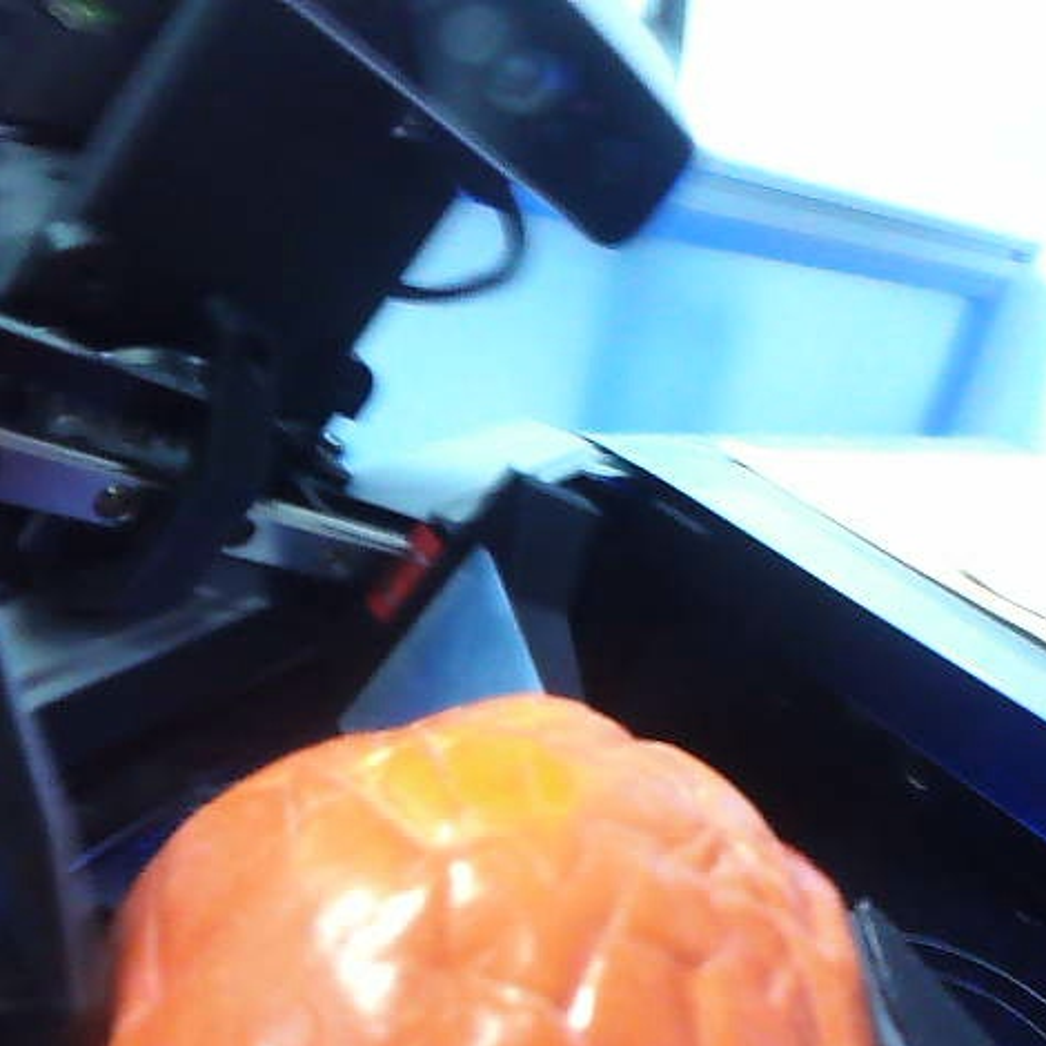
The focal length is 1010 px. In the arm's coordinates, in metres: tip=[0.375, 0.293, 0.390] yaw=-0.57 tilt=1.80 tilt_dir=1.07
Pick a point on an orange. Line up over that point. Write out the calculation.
Orange: at (495, 884)
Going straight down, the gripper lands at: (485, 924)
Offset right in the picture: about -0.002 m
Offset up in the picture: about -0.017 m (measured parallel to the ground, though from here the point appears above the landing spot)
Picture right, in the arm's axes = (cos(yaw), sin(yaw)) = (cos(-0.57), sin(-0.57)) = (0.842, -0.540)
Picture up, in the arm's axes = (-sin(yaw), cos(yaw)) = (0.540, 0.842)
Move = offset right * picture right + offset up * picture up = -0.002 * (0.842, -0.540) + (-0.017) * (0.540, 0.842) = (-0.011, -0.013) m
Goal = tip + move = (0.375, 0.293) + (-0.011, -0.013) = (0.364, 0.280) m
Distance to move = sqrt((-0.011)^2 + (-0.013)^2) = 0.017 m
Lined up before moving (within 0.02 m)? 0.017 < 0.02, so yes
